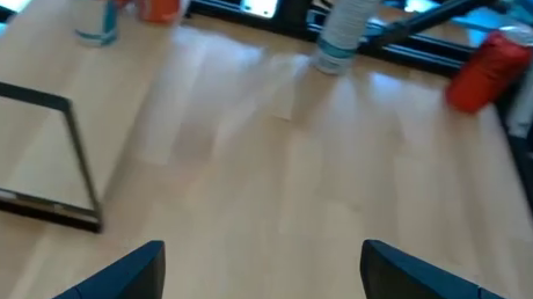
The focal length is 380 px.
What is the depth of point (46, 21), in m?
0.473
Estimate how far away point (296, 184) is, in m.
0.448
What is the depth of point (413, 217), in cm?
44.8
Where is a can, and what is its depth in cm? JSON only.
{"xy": [501, 59], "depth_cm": 49.1}
